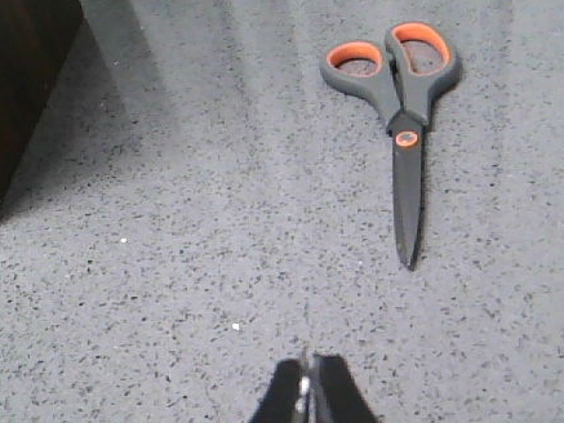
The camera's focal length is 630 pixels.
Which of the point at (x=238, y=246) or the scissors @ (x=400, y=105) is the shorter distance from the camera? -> The point at (x=238, y=246)
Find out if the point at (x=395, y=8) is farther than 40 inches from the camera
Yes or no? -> No
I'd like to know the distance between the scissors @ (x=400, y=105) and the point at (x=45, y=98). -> Approx. 9.2 inches
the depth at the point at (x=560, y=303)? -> Approx. 9.4 inches
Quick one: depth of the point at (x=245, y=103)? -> Approx. 15.3 inches
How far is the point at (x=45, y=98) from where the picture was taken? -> Approx. 16.8 inches
